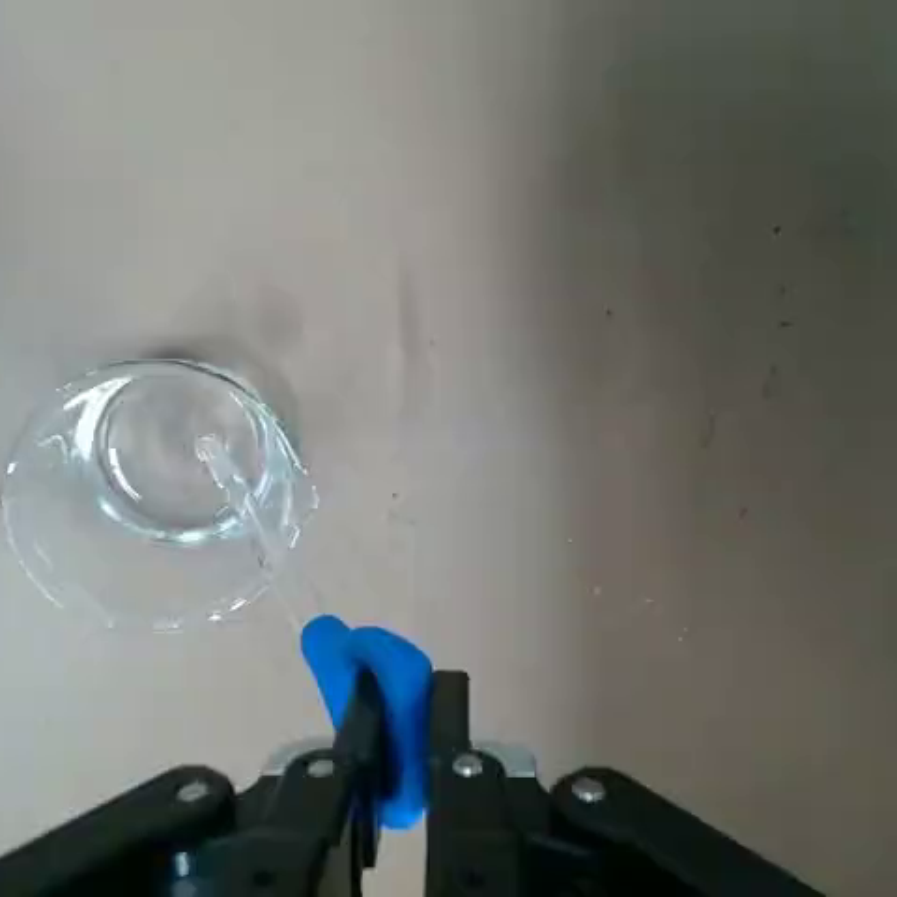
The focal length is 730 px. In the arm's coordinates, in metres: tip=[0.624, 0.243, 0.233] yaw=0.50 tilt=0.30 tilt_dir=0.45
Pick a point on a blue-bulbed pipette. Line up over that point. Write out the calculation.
Blue-bulbed pipette: at (361, 658)
Spot straight below the gripper: (309, 504)
Offset right in the picture ~ -0.012 m (as if seen from straight overhead; perspective puts the point's pixel right of the landing spot)
Offset up in the picture ~ 0.012 m (as if seen from straight overhead; perspective puts the point's pixel below the landing spot)
Picture right, in the arm's axes = (cos(yaw), sin(yaw)) = (cos(0.50), sin(0.50)) = (0.878, 0.479)
Picture up, in the arm's axes = (-sin(yaw), cos(yaw)) = (-0.479, 0.878)
Move = offset right * picture right + offset up * picture up = -0.012 * (0.878, 0.479) + 0.012 * (-0.479, 0.878) = (-0.016, 0.005) m
Goal = tip + move = (0.624, 0.243) + (-0.016, 0.005) = (0.608, 0.248) m
Length of the move = sqrt((-0.016)**2 + 0.005**2) = 0.017 m
Lined up before the move (within 0.02 m)? 0.017 < 0.02, so yes
